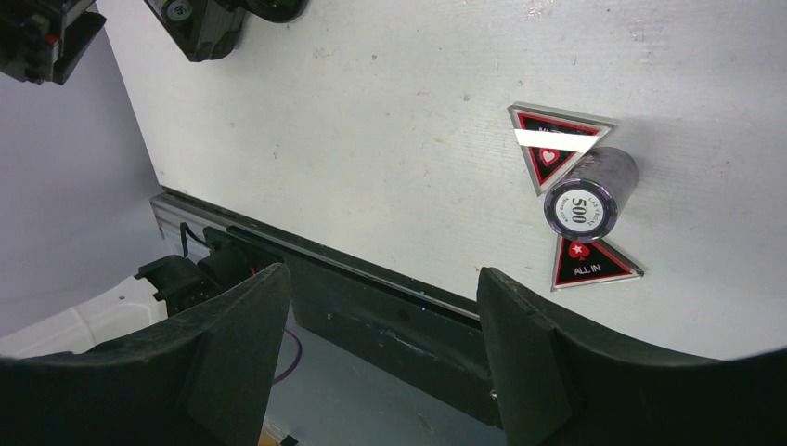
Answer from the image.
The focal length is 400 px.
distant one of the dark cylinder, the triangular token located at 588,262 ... the triangular token
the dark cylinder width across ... 3.7 centimeters
